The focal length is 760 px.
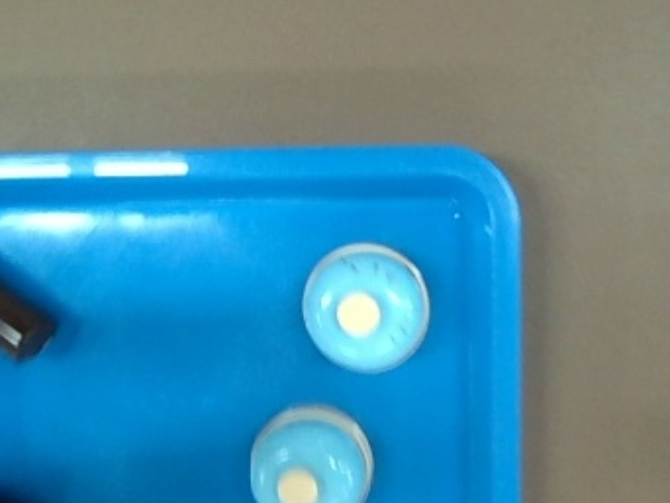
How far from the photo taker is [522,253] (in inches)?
15.23

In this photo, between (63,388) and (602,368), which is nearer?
(602,368)

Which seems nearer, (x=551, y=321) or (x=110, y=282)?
(x=551, y=321)

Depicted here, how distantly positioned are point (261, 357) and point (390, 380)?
71mm

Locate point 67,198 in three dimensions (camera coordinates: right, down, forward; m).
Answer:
(-0.138, -0.026, 0.422)

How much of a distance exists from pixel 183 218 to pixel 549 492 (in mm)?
245

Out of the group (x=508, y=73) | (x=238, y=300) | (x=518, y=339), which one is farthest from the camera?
(x=238, y=300)

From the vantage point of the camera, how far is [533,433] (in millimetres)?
390

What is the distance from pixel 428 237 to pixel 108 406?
19.8cm

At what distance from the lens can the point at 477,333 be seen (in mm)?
379

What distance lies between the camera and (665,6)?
1.216 ft

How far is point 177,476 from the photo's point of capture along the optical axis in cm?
42.4

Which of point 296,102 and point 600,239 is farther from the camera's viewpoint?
point 296,102

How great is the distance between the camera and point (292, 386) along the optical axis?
410 mm

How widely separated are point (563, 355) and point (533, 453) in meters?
0.056

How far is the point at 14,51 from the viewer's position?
0.431 meters

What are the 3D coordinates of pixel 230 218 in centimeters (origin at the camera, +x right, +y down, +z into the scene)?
(-5.3, -1.7, 41.1)

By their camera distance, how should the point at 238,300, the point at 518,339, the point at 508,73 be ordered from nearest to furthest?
the point at 518,339
the point at 508,73
the point at 238,300

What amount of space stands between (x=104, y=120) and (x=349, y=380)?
7.41 inches

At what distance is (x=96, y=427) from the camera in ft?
1.411

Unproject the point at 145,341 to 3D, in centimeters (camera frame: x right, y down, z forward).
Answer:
(-10.1, 5.0, 42.2)

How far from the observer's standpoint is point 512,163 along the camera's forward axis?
38.7cm

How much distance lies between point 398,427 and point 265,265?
112 mm
